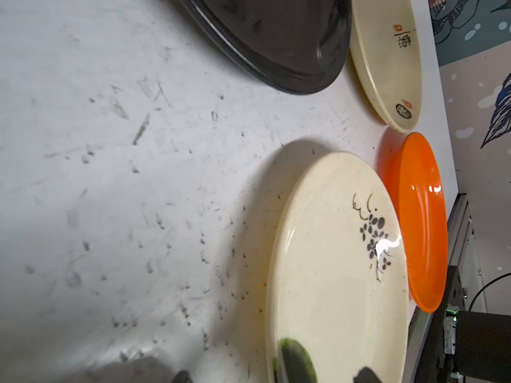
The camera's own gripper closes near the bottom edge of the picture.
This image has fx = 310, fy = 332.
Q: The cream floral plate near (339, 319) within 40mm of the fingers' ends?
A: Nope
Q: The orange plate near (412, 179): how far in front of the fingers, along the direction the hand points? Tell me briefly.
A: 206mm in the pointing direction.
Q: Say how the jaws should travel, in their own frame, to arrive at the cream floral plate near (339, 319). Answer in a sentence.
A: Shift 39mm right, 46mm down and 69mm forward.
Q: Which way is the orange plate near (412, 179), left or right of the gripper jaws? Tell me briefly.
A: Hmm, right.
